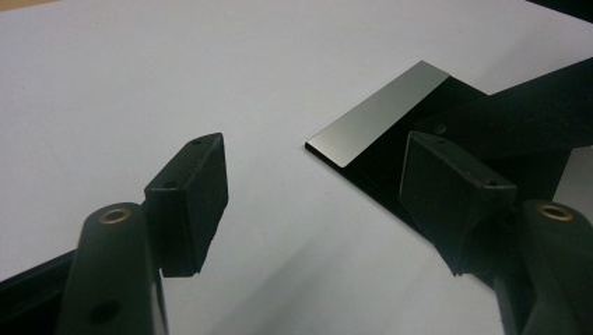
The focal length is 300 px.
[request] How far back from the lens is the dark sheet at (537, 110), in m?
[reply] 0.157 meters
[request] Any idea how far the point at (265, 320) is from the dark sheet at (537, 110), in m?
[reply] 0.170 meters
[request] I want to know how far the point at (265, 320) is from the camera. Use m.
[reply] 0.125 meters
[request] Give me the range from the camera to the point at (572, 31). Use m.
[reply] 0.386 meters
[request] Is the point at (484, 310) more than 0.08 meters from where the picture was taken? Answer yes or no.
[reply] Yes
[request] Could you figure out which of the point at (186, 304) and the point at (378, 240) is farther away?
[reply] The point at (378, 240)
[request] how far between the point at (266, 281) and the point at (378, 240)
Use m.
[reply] 0.061 meters
